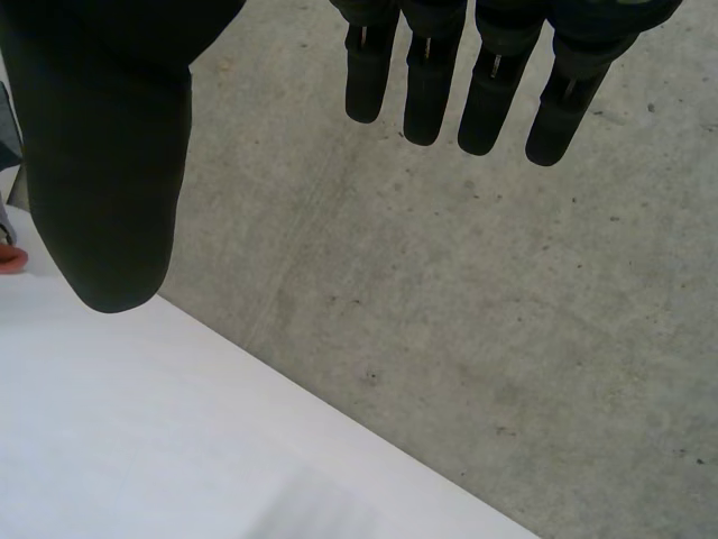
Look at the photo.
The depth of the spot at pixel (233, 458) is 466 millimeters.
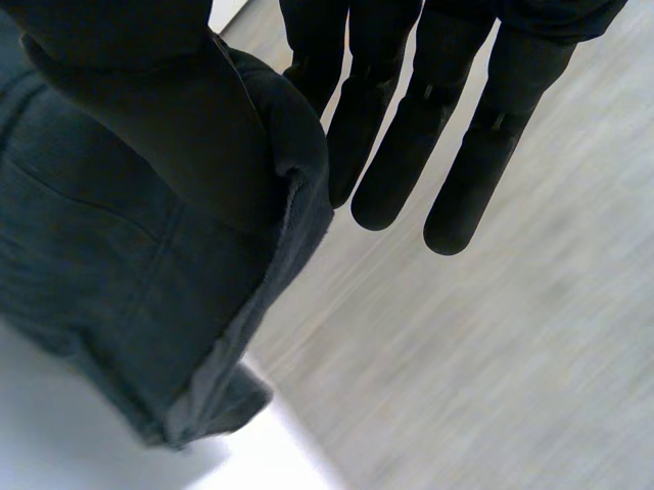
The depth of the spot at pixel (635, 67) is 532 millimeters.
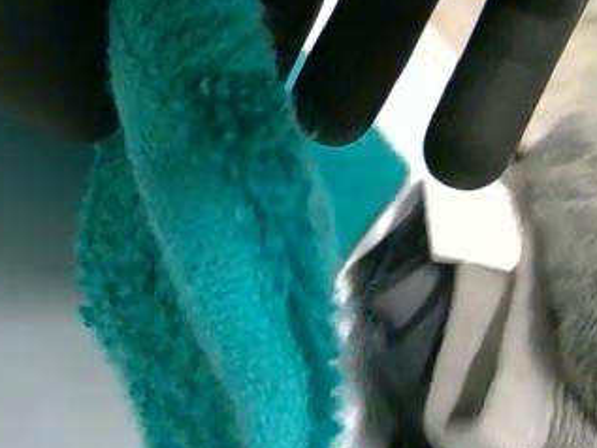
The depth of the spot at pixel (375, 392) is 276 millimeters.
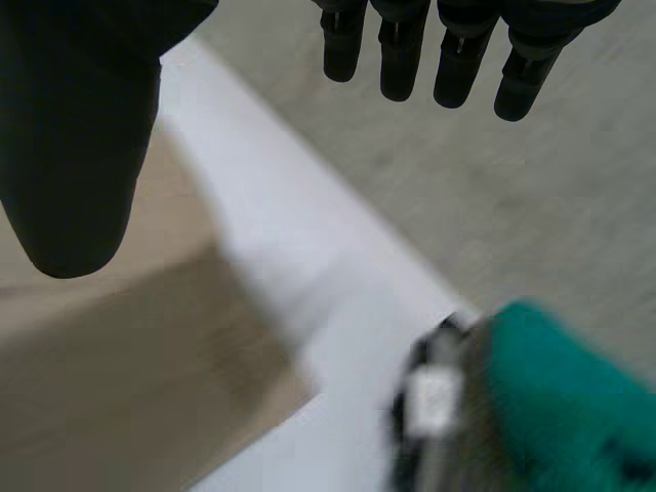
The depth of the spot at pixel (164, 416) is 203 millimeters.
